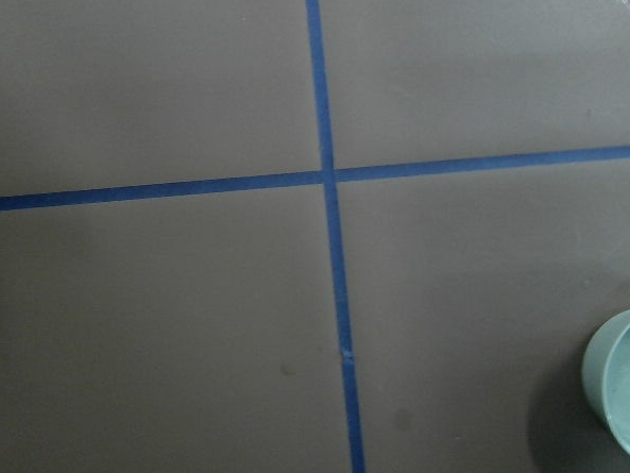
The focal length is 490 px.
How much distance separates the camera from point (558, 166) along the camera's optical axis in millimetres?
373

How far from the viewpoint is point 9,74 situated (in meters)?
0.358

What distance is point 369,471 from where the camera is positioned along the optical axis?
0.361 meters

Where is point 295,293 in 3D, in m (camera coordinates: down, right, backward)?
(0.042, -0.014, -0.362)

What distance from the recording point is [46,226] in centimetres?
35.6

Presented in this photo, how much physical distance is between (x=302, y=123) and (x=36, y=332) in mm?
242

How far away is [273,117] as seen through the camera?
0.365m

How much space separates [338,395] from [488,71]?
0.876ft

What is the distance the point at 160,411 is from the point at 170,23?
0.924 ft

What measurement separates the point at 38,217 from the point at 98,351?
105 millimetres

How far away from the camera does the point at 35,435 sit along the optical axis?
1.153 feet

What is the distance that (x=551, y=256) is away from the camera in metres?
0.370

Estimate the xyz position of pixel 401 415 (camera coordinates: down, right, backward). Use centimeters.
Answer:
(13.1, 6.3, -36.3)

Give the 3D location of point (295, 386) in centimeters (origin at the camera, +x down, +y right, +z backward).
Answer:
(10.9, -1.4, -36.0)

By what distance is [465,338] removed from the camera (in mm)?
366

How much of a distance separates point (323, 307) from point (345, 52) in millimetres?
190

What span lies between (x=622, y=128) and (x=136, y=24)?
373 mm

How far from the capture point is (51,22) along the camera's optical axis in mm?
360
